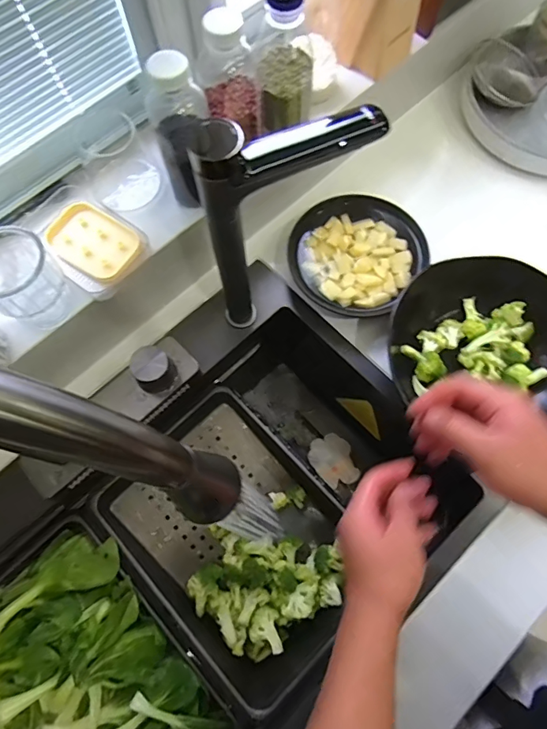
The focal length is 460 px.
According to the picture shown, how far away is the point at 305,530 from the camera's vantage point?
667 mm

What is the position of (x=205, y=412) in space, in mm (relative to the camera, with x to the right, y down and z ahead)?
(-102, 72, 690)

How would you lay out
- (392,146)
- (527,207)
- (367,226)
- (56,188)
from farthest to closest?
1. (392,146)
2. (527,207)
3. (367,226)
4. (56,188)

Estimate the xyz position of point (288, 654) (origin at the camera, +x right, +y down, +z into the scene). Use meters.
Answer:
(0.019, 0.379, 0.600)

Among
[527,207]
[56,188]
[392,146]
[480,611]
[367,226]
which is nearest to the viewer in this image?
[480,611]

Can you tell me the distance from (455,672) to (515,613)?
0.309ft

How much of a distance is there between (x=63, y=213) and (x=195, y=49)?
26.7 cm

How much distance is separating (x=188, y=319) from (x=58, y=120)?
0.924 feet

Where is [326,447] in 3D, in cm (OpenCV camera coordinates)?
(9.1, 14.2, 78.2)

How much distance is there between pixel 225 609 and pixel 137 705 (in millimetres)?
142

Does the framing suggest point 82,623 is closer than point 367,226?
Yes

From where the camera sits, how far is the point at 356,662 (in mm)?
351

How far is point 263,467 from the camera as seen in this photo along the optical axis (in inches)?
26.76

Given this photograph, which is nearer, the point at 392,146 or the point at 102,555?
the point at 102,555

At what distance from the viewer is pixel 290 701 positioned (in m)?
0.554

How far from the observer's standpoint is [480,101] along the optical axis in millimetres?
732

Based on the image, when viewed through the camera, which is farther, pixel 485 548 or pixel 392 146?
pixel 392 146

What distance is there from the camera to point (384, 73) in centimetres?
64.3

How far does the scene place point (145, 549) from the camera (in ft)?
2.088

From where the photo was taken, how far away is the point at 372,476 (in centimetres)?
43.7

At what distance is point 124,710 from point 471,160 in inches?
36.73

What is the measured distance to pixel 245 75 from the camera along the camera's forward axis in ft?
1.736

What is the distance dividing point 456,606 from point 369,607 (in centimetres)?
22.0
